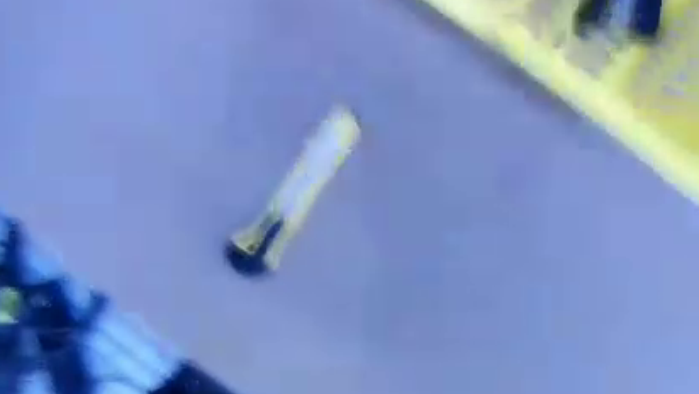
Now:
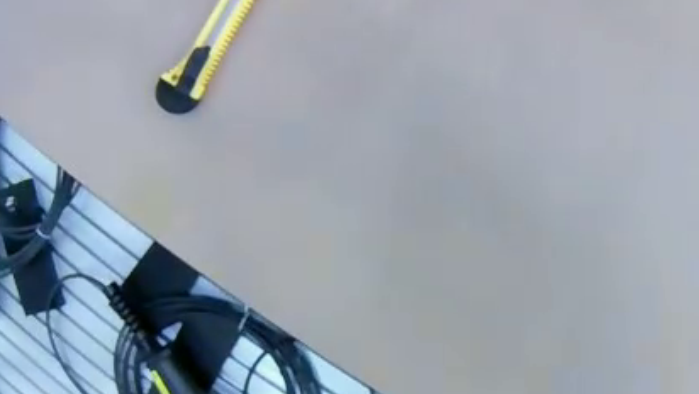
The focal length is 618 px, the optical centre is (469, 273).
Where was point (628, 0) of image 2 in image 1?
[673, 191]
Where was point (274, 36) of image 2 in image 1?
[346, 210]
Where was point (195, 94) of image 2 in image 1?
[268, 259]
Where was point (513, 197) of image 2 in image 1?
[558, 362]
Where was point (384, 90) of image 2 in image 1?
[450, 269]
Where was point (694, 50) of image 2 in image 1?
out of view
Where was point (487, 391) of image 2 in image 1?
out of view
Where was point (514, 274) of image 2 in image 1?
out of view
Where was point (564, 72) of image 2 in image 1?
[611, 256]
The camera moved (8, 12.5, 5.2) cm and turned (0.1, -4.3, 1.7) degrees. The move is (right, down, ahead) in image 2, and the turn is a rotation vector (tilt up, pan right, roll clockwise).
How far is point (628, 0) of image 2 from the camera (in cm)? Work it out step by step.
In image 1: (673, 191)
Lens distortion: too large to triangulate
Estimated depth ≈ 40.0 cm
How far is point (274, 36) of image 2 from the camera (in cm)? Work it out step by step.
In image 1: (346, 210)
Lens distortion: too large to triangulate
Estimated depth ≈ 40.2 cm
